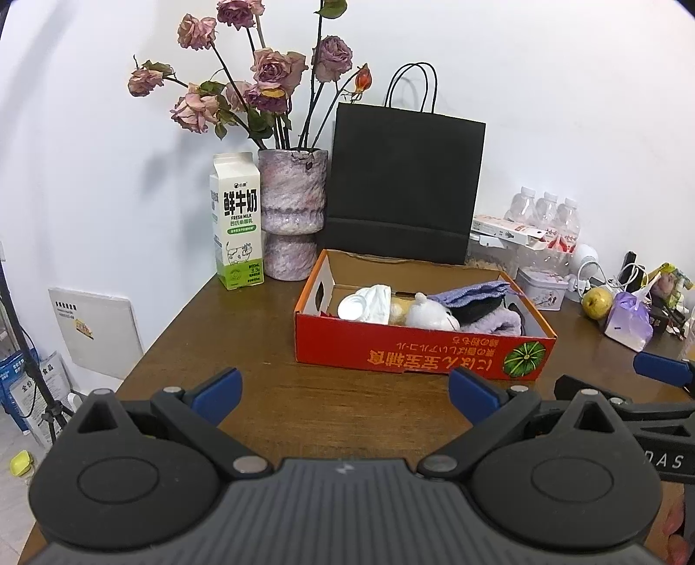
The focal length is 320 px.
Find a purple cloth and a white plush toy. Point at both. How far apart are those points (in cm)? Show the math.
Purple cloth: at (474, 290), depth ≈ 36.7 cm
White plush toy: at (428, 314), depth ≈ 35.1 cm
Difference across the image ≈ 6.7 cm
Depth difference = 36.7 - 35.1 = 1.6 cm
Distance = √(difference across the image² + depth difference²) = √(6.7² + 1.6²) = 6.9 cm
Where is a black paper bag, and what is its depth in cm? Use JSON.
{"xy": [404, 187], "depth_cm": 51.7}
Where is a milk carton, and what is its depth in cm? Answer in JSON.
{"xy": [236, 222], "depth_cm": 50.6}
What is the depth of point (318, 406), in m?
0.327
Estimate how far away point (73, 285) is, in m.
0.767
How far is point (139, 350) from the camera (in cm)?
83.8
